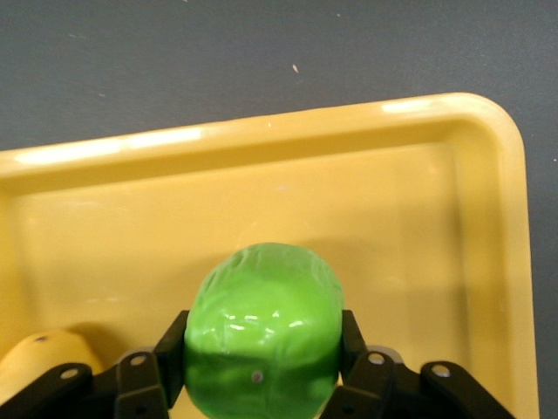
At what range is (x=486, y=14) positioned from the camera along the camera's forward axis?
20.3cm

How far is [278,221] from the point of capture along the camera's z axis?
21.4 centimetres

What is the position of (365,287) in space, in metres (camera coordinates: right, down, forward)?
(0.055, 0.050, 0.218)

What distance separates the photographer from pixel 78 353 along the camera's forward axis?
193mm

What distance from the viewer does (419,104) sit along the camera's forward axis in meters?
0.181

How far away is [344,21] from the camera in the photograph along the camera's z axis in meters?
0.204

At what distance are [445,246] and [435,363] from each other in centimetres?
12.3

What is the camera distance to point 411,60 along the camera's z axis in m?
0.206

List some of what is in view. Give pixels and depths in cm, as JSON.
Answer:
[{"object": "tray floor", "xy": [392, 218], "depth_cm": 21.3}, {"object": "apple", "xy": [264, 327], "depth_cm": 12.3}, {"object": "potato", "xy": [44, 358], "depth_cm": 18.1}]

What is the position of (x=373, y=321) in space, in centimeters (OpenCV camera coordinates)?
(6.0, 7.2, 22.0)

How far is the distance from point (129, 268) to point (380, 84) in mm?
197

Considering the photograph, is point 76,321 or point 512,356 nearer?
point 512,356

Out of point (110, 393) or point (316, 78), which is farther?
point (316, 78)

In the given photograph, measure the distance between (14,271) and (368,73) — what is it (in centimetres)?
25.4

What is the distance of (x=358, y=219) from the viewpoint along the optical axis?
0.214 metres

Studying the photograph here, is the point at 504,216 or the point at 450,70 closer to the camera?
the point at 504,216

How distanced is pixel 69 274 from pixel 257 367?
0.160 m

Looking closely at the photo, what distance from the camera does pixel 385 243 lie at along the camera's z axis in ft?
0.705
